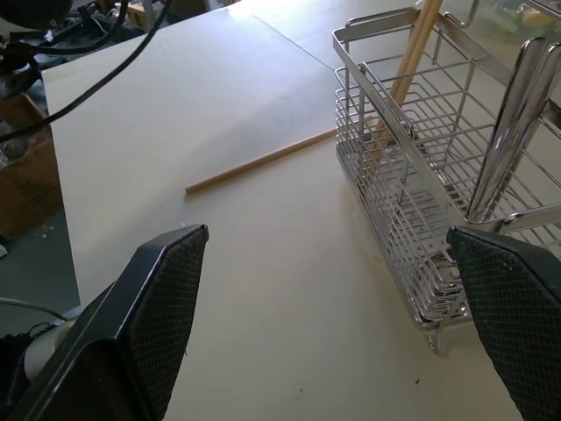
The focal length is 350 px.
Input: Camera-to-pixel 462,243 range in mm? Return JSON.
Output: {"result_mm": 96}
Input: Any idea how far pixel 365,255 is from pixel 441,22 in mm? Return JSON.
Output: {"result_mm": 194}
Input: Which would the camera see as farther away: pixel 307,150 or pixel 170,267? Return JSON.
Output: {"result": "pixel 307,150"}
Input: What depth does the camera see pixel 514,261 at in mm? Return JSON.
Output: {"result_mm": 72}
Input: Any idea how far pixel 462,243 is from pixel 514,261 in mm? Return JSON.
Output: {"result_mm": 23}
